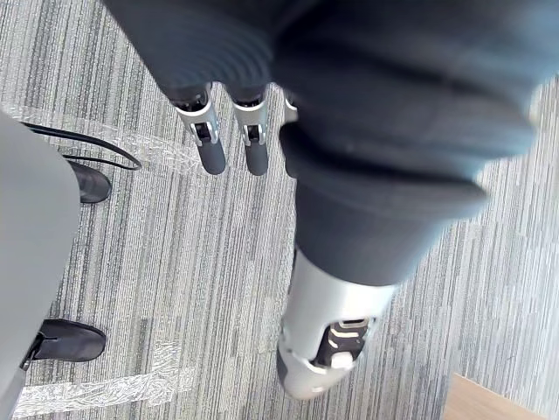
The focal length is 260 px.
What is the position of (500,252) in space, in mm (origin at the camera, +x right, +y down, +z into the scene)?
(1137, 187, 1413)

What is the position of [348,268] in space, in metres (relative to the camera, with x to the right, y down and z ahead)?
(0.013, 0.011, 0.056)

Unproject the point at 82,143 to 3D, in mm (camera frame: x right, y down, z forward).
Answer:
(-382, -138, 494)

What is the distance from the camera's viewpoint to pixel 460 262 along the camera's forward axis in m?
1.19

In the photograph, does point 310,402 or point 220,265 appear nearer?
point 220,265

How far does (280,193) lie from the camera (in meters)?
0.71

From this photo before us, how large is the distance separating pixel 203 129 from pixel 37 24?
576 millimetres

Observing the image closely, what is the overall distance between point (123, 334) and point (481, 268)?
59.40 inches

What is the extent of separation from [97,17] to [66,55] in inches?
3.64

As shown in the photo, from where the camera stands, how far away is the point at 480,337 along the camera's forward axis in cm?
141.6

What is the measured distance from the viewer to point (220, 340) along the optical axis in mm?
666

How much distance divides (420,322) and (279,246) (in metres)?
0.75

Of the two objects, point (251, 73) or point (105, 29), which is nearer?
point (251, 73)

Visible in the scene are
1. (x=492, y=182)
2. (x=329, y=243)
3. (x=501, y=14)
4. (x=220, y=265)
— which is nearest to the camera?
(x=501, y=14)

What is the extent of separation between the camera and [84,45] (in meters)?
0.48

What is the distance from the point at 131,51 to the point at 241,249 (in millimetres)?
475

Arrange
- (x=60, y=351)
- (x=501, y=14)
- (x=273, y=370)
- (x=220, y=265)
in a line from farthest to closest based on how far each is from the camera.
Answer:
1. (x=273, y=370)
2. (x=220, y=265)
3. (x=60, y=351)
4. (x=501, y=14)

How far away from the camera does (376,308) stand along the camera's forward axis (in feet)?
0.20

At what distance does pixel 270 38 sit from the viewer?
5.1cm

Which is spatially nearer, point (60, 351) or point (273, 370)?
point (60, 351)

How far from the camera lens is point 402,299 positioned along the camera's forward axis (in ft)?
3.31

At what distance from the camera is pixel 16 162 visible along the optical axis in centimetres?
14.6

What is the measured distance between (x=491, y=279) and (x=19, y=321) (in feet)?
5.82
